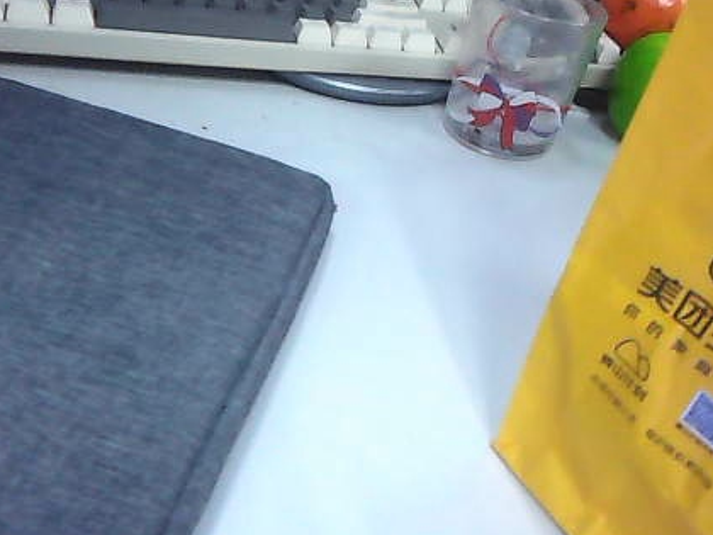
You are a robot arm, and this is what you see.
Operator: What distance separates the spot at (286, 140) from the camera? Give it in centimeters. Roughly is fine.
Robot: 45 cm.
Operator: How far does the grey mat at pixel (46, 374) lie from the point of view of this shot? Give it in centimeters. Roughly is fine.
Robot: 24 cm.
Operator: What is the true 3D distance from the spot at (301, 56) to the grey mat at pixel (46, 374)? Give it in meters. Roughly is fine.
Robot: 0.30 m.
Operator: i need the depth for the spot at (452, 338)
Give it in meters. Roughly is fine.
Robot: 0.34 m.
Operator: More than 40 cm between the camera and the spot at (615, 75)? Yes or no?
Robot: Yes.
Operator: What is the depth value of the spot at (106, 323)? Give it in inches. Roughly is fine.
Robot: 11 in.
